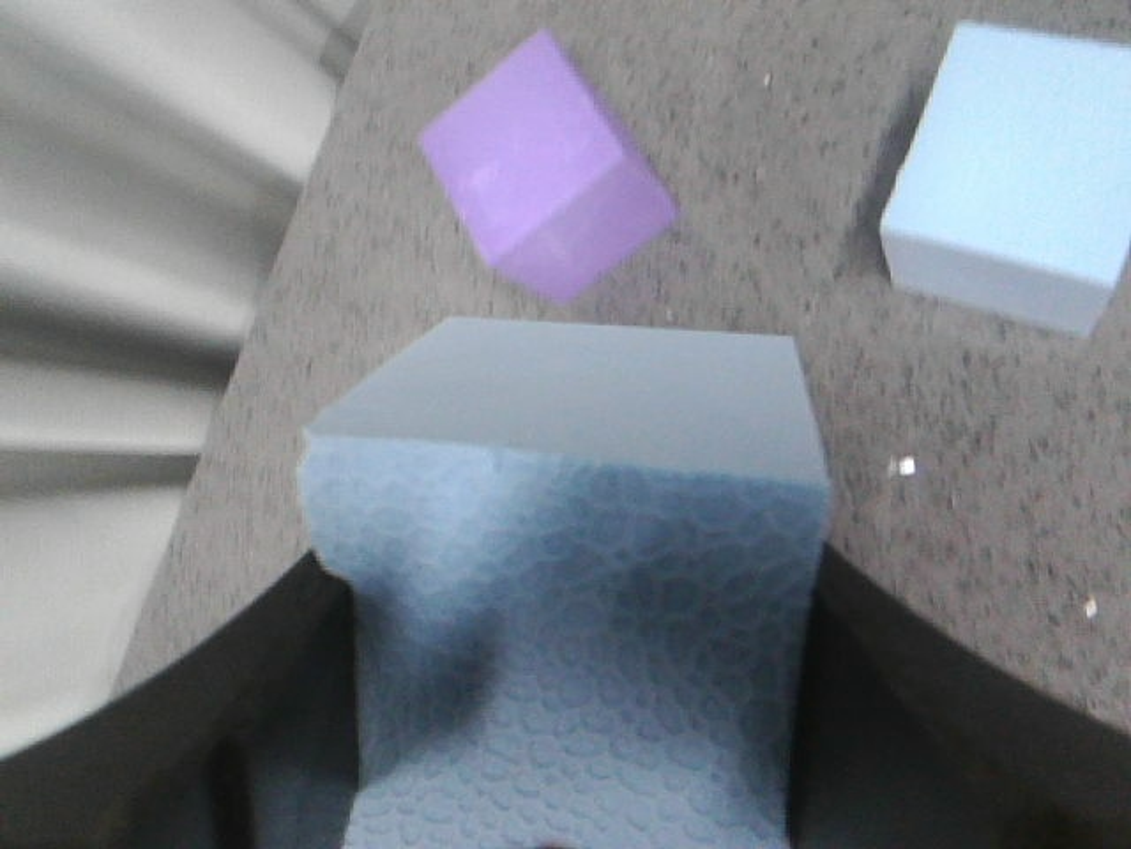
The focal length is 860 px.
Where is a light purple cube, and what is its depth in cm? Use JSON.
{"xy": [552, 186], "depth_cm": 28.6}
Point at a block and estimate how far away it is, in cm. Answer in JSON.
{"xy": [1008, 216], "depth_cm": 22.9}
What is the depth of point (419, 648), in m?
0.097
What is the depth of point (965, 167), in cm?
23.5
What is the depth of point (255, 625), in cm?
8.9
